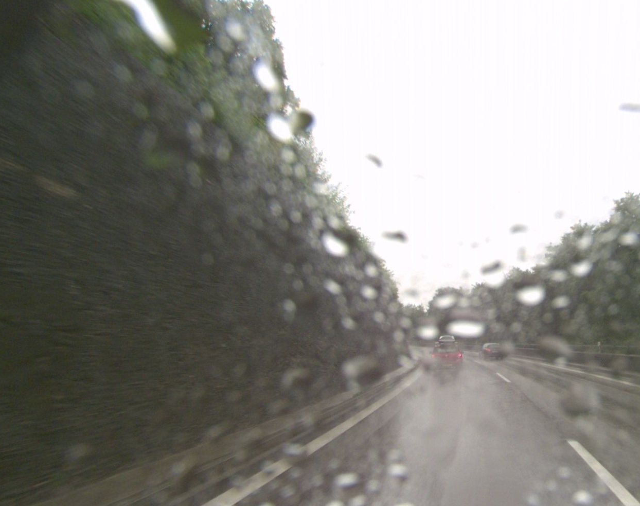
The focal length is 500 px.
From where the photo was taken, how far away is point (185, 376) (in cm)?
796

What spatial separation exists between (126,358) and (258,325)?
13.1ft

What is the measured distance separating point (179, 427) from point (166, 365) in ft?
2.87

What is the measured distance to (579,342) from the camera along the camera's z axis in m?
39.8

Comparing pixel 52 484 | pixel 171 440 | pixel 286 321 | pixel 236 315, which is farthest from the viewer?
pixel 286 321

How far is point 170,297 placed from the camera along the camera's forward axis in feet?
27.0

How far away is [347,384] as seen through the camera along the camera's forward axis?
50.8 feet

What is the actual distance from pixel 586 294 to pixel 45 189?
47.3 m

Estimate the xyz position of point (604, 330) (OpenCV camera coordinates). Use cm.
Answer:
(2634, 660, 4131)

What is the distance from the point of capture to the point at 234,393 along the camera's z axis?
894 centimetres

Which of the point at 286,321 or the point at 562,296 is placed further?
the point at 562,296

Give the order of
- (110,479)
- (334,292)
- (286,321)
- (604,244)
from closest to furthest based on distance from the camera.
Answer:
1. (110,479)
2. (286,321)
3. (334,292)
4. (604,244)

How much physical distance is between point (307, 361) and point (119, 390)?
6.72 m

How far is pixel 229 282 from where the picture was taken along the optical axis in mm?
10405

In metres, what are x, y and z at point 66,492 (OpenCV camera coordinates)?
(-2.32, 2.29, 5.36)

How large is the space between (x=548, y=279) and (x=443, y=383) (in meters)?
48.5

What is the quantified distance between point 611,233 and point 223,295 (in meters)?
47.8

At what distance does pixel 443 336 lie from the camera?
24190 mm

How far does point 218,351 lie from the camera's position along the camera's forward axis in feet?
29.9

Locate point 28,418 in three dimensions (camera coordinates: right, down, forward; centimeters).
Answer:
(-259, 157, 545)

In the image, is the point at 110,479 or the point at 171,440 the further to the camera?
the point at 171,440

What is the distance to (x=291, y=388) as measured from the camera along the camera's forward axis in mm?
11081

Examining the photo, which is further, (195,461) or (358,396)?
(358,396)
